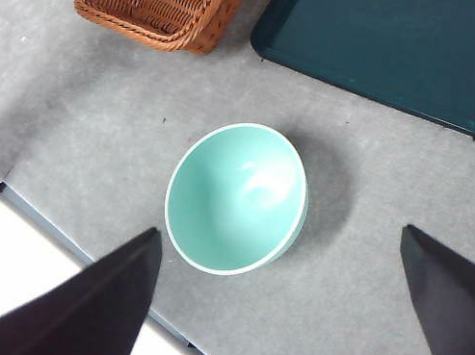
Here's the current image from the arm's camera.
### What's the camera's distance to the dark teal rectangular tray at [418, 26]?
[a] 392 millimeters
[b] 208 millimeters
[a]

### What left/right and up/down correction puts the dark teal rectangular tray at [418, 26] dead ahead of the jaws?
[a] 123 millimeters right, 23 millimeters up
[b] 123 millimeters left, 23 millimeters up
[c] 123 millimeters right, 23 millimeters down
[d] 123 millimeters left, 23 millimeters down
[a]

